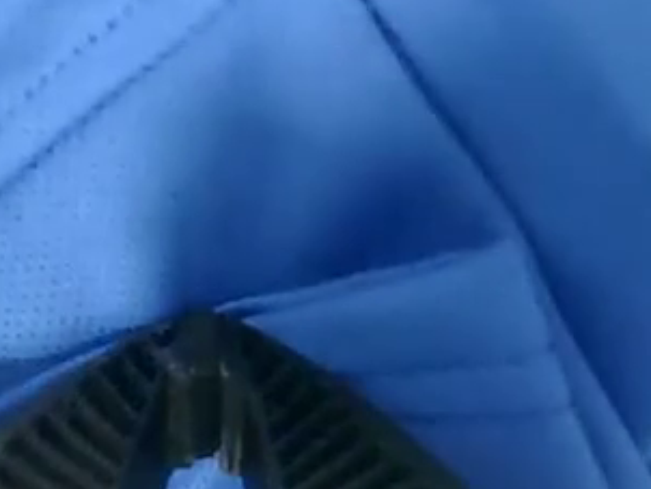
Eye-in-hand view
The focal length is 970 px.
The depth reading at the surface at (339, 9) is 10.7 cm.
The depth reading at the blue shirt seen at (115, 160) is 11.2 cm.
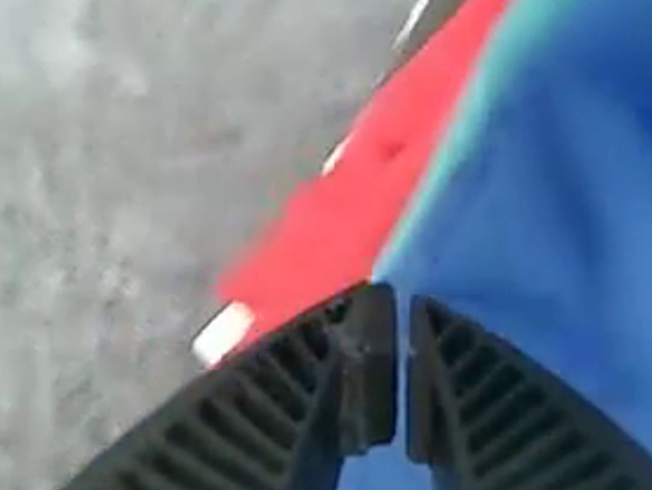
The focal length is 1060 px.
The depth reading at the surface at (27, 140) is 21.1 cm.
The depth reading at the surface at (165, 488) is 9.8 cm.
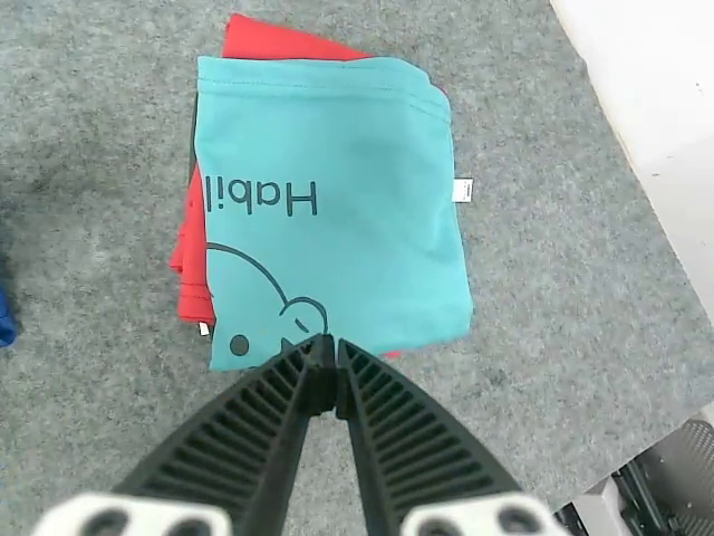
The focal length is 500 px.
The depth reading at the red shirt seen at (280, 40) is 29.0 cm.
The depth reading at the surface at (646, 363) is 39.8 cm.
